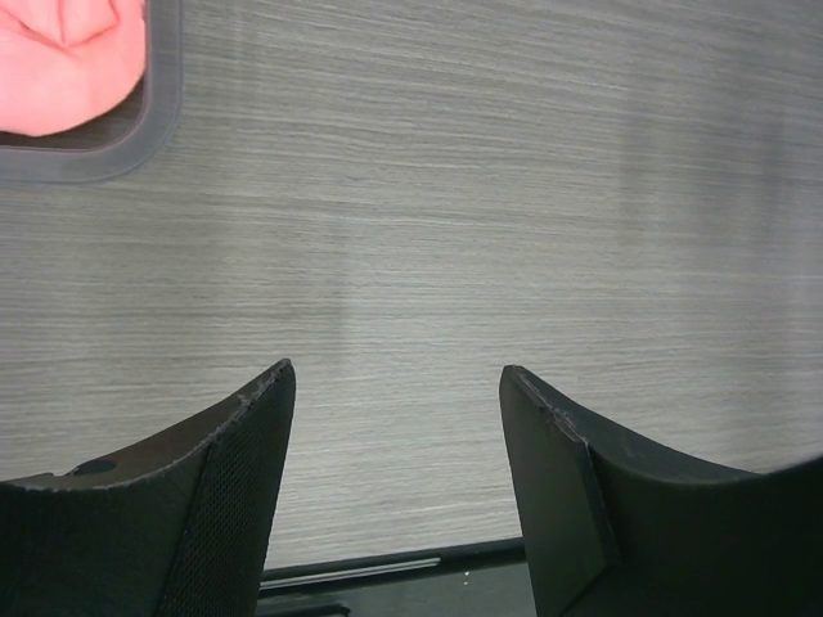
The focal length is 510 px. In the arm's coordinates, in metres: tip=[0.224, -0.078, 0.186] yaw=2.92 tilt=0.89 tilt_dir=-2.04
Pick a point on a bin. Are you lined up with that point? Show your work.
Bin: pixel (158, 122)
Going straight down, the gripper lands at: (324, 333)
Gap right in the picture ≈ -0.093 m
Gap up in the picture ≈ 0.121 m
Picture right, in the arm's axes = (cos(yaw), sin(yaw)) = (cos(2.92), sin(2.92)) = (-0.976, 0.220)
Picture up, in the arm's axes = (-sin(yaw), cos(yaw)) = (-0.220, -0.976)
Move = gap right · picture right + gap up · picture up = -0.093 · (-0.976, 0.220) + 0.121 · (-0.220, -0.976) = (0.064, -0.139) m
New position = tip + move = (0.224, -0.078) + (0.064, -0.139) = (0.288, -0.217) m
Length of the move = √(0.064² + (-0.139)²) = 0.153 m
Lined up (within 0.02 m)? 0.153 ≥ 0.02, so no
